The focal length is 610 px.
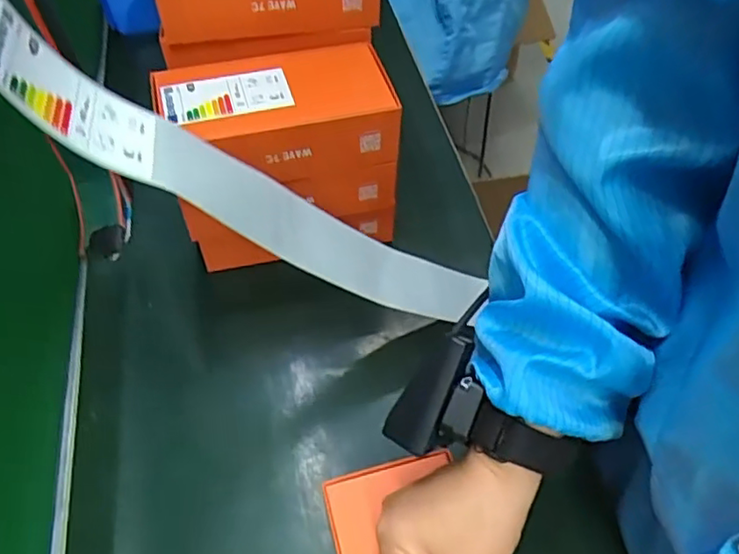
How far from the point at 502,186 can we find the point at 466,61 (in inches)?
9.16

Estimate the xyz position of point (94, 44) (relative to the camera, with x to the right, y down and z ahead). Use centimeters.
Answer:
(-39.2, -33.2, 87.6)

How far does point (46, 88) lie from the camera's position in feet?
1.028

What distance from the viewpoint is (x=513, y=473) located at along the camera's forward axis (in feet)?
1.063

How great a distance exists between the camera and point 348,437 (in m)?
0.475

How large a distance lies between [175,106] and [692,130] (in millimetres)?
367

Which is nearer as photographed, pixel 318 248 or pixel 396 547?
pixel 396 547

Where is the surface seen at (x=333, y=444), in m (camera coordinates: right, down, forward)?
(-0.028, 0.131, 0.477)

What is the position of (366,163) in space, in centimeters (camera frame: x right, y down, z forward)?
(-0.3, -9.5, 51.3)

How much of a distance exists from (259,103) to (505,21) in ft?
2.535

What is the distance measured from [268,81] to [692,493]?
40.4 cm

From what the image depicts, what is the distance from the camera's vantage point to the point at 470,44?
42.09 inches

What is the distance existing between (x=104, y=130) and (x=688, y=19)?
0.286 metres

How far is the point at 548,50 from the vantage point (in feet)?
5.925

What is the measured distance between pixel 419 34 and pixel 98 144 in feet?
2.807

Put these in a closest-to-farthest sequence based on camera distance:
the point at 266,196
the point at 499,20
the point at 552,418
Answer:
the point at 552,418 < the point at 266,196 < the point at 499,20

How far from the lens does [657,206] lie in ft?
0.976

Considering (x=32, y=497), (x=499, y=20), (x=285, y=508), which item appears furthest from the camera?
(x=499, y=20)

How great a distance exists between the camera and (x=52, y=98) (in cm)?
31.1

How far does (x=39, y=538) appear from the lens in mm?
723

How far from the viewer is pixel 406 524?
1.077 ft

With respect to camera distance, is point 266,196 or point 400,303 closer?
point 266,196

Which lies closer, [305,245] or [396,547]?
[396,547]
